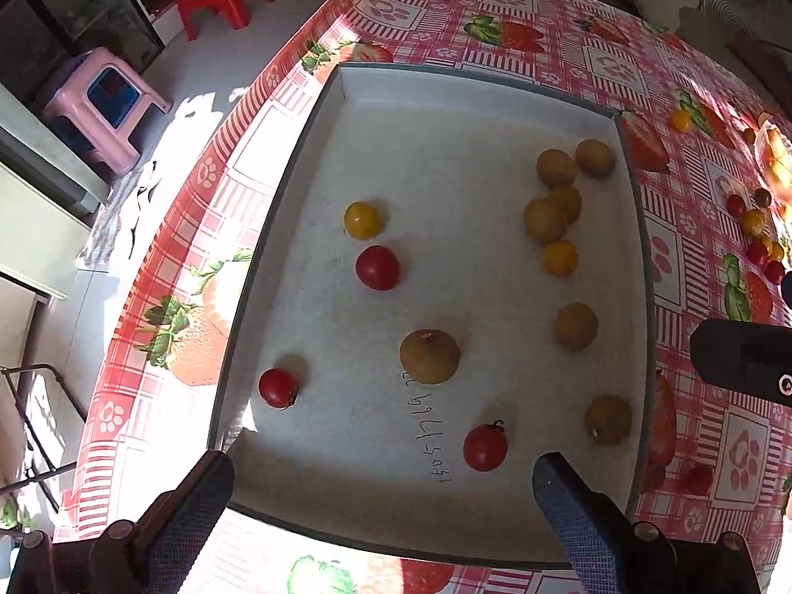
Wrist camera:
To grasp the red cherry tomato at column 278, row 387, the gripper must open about 2.1 centimetres.
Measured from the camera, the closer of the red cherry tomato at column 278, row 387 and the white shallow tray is the red cherry tomato.
